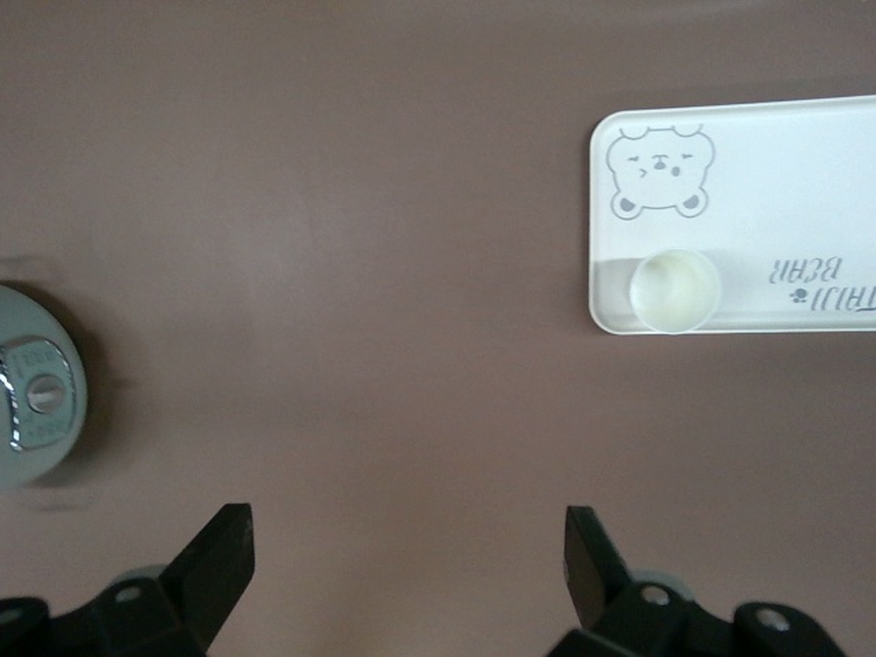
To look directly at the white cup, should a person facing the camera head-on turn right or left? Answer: left
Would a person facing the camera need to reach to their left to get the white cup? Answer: yes
